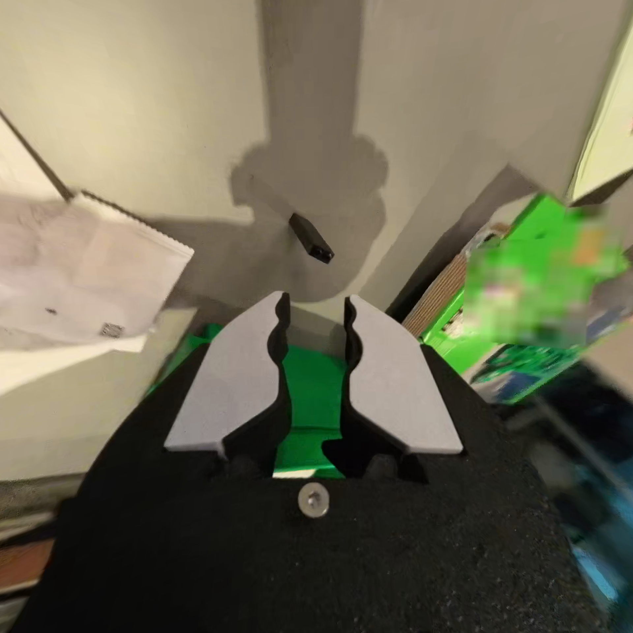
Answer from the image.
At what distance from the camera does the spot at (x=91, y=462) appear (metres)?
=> 0.305 m.
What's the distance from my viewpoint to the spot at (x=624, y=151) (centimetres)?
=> 24.2 cm.
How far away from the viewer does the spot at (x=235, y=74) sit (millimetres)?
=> 132 mm.
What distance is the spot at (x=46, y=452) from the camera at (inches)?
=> 10.6 in.
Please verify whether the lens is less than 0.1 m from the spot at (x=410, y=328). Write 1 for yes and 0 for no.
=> 0
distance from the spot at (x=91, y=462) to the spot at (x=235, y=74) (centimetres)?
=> 40.0 cm.
